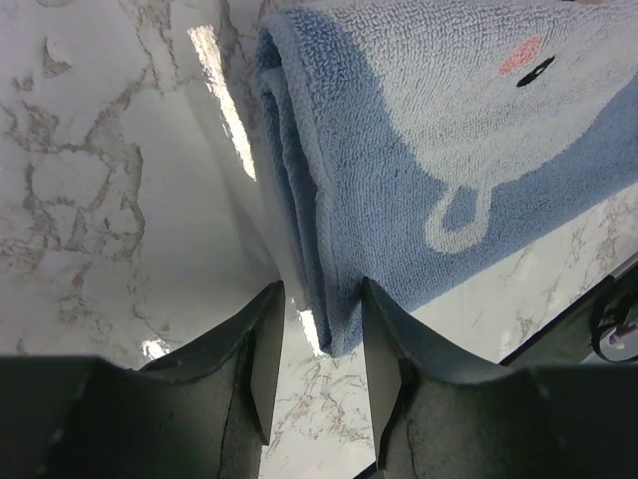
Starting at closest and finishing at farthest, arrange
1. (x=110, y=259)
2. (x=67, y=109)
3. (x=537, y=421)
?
(x=537, y=421), (x=67, y=109), (x=110, y=259)

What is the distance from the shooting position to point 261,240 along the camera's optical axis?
0.453 feet

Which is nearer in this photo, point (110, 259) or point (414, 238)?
point (110, 259)

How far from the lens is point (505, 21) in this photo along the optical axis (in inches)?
4.58

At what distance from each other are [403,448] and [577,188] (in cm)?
18.4

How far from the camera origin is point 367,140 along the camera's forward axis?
11.9cm

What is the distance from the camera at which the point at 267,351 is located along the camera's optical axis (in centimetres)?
11.0

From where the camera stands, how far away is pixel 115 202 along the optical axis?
106 millimetres

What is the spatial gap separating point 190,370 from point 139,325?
0.071 metres

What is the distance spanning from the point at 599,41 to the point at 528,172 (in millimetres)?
55

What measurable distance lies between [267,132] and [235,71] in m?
0.019

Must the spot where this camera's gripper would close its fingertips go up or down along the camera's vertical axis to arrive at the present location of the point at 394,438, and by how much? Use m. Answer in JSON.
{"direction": "down", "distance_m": 0.023}

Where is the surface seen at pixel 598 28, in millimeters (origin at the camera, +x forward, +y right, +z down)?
(144, 102, -79)

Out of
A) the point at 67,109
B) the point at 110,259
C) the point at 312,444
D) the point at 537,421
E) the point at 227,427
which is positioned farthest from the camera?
the point at 312,444

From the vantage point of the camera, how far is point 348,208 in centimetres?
13.0

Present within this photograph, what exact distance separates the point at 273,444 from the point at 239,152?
0.154 metres

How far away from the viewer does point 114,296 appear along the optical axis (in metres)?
0.119

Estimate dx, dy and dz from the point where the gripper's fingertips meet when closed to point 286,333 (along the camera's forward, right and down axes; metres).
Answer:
(0.017, -0.015, 0.021)

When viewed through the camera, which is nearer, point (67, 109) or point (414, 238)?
point (67, 109)

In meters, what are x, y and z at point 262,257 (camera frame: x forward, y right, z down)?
(0.142, -0.022, 0.006)

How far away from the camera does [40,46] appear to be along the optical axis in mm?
84

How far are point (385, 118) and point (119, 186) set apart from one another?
0.256ft

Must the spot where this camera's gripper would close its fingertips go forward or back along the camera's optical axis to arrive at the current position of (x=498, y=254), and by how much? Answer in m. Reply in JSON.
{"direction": "forward", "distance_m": 0.035}

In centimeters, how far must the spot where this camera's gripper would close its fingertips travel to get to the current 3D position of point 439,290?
5.7

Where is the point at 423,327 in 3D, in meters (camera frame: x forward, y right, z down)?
(0.099, 0.025, 0.022)

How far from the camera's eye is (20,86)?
0.280 feet

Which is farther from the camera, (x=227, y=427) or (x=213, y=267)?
(x=213, y=267)
